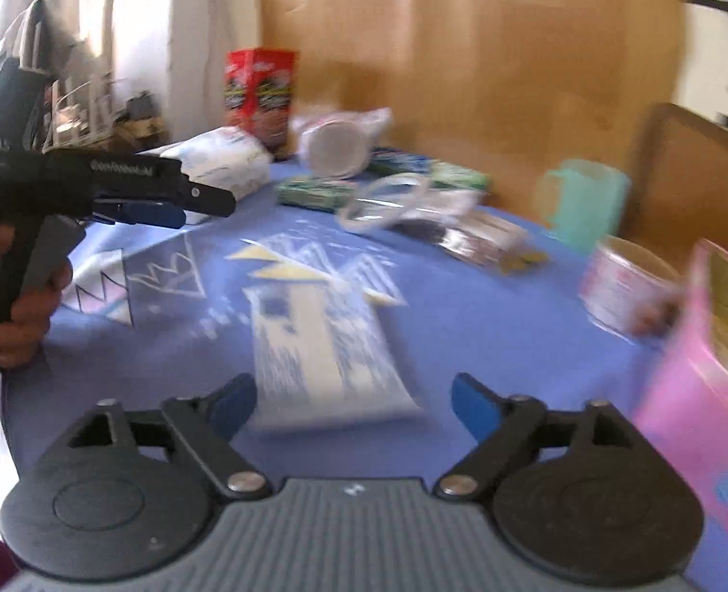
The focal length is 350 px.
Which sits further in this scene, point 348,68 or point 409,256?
point 348,68

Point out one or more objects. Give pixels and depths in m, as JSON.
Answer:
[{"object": "blue cloth", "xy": [481, 321], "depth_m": 0.234}, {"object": "flat white tissue pack", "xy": [322, 354], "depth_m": 0.194}]

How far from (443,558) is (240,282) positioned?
236mm

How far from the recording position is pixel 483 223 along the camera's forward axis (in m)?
0.308

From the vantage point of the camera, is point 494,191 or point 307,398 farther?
point 494,191

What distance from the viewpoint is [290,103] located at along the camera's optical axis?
504 mm

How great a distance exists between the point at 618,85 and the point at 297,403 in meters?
0.514

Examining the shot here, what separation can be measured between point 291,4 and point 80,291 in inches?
25.30

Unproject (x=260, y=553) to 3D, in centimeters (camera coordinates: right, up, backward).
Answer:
(-1.4, -3.6, -3.9)

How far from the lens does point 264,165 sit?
39.4cm

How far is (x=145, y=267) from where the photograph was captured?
0.803 feet

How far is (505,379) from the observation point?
0.622ft

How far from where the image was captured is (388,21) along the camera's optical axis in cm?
45.4

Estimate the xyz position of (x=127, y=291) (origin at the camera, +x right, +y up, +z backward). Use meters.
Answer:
(-0.173, 0.003, -0.221)

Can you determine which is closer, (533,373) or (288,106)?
(533,373)

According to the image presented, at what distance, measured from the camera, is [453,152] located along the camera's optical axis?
0.511 m

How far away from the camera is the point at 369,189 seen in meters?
0.364

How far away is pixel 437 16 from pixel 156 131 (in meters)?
0.596
